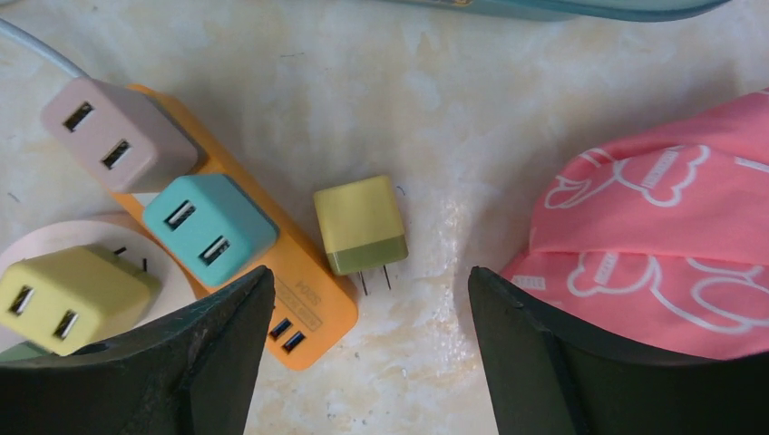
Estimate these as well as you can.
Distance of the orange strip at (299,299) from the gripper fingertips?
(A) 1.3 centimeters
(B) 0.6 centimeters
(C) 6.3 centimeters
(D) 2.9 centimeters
(C) 6.3 centimeters
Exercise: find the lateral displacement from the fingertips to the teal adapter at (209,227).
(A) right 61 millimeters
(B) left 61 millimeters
(B) left 61 millimeters
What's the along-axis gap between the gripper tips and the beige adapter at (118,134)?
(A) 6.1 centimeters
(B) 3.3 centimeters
(B) 3.3 centimeters
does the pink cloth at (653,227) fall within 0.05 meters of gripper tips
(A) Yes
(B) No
(B) No
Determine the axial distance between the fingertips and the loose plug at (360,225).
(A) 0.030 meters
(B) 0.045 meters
(B) 0.045 meters
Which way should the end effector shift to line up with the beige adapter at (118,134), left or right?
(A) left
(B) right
(A) left
